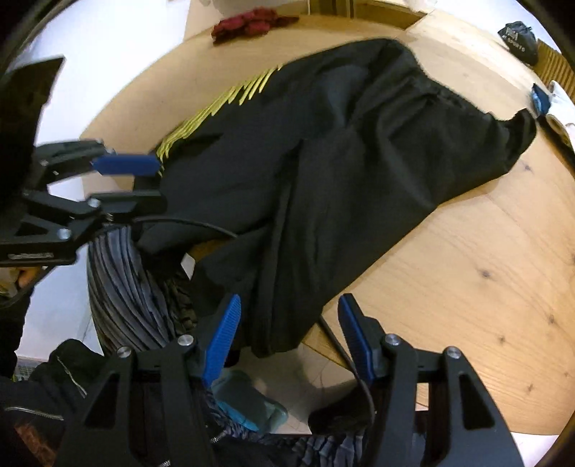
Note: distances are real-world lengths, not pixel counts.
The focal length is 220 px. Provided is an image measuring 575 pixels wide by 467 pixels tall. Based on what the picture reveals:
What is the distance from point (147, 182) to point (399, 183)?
24.8 centimetres

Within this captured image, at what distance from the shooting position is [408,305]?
0.129m

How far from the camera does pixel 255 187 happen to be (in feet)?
0.570

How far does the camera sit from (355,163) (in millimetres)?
163

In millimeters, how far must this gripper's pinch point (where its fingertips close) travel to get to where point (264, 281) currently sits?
24

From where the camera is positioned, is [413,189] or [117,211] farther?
[413,189]

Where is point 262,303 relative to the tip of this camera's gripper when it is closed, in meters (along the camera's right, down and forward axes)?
(-0.018, 0.006, 0.011)

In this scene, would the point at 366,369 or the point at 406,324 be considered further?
the point at 406,324

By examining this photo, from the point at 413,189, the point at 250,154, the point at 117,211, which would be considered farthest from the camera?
the point at 250,154

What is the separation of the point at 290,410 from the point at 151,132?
75.6 centimetres

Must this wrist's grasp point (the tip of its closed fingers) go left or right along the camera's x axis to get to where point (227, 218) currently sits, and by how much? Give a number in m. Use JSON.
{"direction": "left", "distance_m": 0.048}

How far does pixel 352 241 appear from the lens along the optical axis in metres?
0.148

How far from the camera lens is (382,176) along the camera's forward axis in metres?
0.157

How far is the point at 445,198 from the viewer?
15.2cm

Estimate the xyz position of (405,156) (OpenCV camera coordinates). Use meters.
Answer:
(0.099, -0.070, 0.160)

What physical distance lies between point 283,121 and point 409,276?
0.579 feet

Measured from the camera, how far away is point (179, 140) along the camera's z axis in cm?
21.3

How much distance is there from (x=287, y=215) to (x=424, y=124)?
0.163 metres

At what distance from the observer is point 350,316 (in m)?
0.091

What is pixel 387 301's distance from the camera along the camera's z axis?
0.434 ft

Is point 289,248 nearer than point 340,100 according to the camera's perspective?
Yes

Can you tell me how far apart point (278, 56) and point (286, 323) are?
1.249 feet

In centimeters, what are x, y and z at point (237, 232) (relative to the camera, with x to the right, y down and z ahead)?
(-3.9, -0.5, 16.6)

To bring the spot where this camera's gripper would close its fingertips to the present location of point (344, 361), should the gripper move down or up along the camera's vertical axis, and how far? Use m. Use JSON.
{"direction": "down", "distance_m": 0.049}

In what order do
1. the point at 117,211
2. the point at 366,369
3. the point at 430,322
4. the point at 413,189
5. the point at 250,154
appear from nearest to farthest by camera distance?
1. the point at 366,369
2. the point at 117,211
3. the point at 430,322
4. the point at 413,189
5. the point at 250,154

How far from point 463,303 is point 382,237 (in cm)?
8.3

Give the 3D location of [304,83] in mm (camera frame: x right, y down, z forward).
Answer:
(19, -189, 221)
